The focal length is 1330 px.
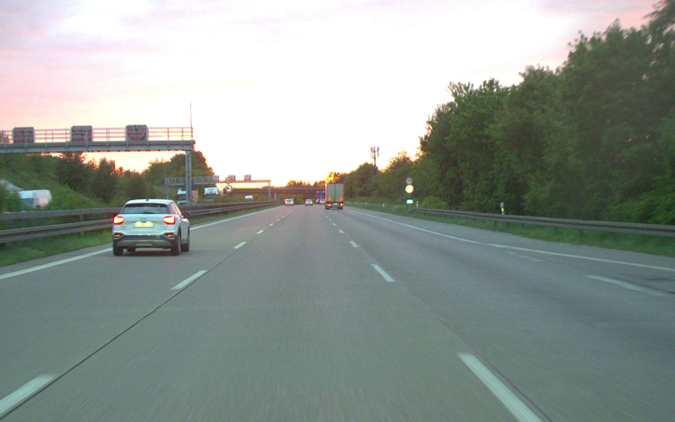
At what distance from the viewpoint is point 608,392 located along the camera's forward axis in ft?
34.7

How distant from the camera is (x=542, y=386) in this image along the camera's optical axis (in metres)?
11.0

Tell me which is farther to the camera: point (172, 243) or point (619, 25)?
point (619, 25)

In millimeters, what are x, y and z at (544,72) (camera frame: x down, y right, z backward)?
(-8235, 12420, -79848)

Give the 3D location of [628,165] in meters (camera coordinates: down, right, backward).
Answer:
(-2.01, 13.01, -59.63)

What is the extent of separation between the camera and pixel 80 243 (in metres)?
38.8

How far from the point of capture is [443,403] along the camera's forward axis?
33.0 ft

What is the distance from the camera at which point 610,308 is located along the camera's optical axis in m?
18.9

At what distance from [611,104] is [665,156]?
11.1ft

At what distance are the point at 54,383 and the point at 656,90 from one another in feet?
158

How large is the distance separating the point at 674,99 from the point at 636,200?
457cm

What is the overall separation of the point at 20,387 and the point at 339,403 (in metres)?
2.69

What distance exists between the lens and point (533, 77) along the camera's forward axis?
79.3 meters

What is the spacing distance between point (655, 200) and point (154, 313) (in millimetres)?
36112

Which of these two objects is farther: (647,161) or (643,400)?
(647,161)

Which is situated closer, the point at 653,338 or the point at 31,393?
the point at 31,393

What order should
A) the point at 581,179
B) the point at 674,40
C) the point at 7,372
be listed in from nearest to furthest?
the point at 7,372 < the point at 674,40 < the point at 581,179

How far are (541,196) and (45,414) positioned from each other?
64.1 metres

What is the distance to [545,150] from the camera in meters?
79.2

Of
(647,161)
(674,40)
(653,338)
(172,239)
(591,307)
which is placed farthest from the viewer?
(647,161)

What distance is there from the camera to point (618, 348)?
1380 cm

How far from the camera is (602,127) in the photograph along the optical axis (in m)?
62.0

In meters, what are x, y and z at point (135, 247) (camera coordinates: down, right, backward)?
(0.90, -4.96, -32.52)
